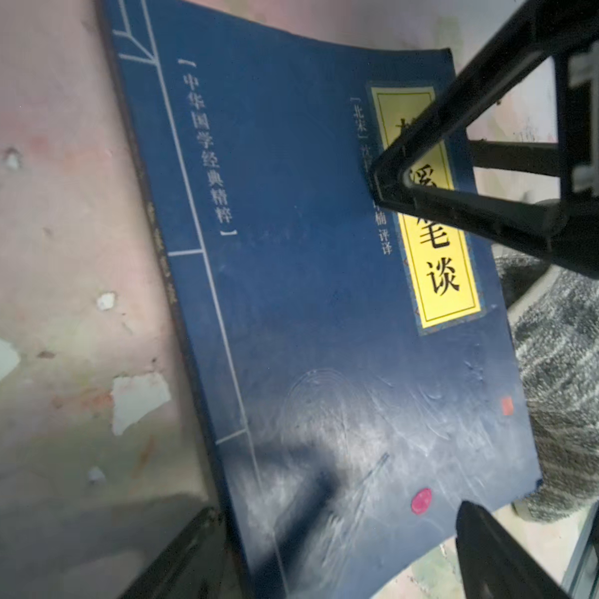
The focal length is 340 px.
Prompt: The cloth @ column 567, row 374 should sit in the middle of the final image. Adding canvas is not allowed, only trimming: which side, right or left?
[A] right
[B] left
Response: B

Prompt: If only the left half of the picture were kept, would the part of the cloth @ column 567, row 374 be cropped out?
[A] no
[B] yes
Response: B

